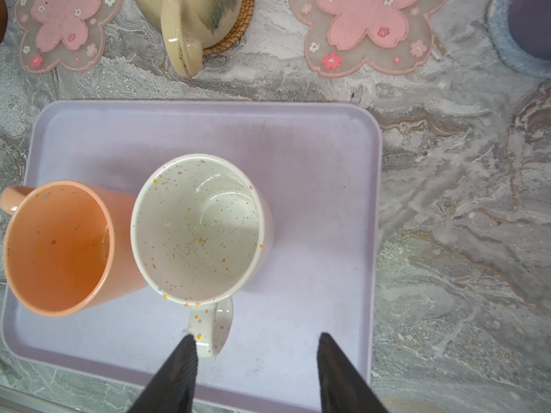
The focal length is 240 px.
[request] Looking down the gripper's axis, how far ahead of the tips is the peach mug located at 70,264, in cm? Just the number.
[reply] 11.0
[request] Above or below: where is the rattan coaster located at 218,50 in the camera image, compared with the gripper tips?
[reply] Above
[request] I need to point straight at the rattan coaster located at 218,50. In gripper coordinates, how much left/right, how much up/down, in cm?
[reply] left: 4.1; up: 11.7
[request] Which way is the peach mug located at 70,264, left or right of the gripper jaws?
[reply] left
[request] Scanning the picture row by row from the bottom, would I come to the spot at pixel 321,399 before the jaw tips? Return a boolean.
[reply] True
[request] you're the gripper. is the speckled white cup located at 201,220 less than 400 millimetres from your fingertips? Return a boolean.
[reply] True
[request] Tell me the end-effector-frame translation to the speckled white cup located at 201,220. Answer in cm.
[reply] left: 5.4; down: 2.9; forward: 15.1
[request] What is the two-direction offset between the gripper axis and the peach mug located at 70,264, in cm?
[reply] left: 16.5; down: 4.8
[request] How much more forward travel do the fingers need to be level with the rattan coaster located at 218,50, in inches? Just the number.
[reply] 9.7
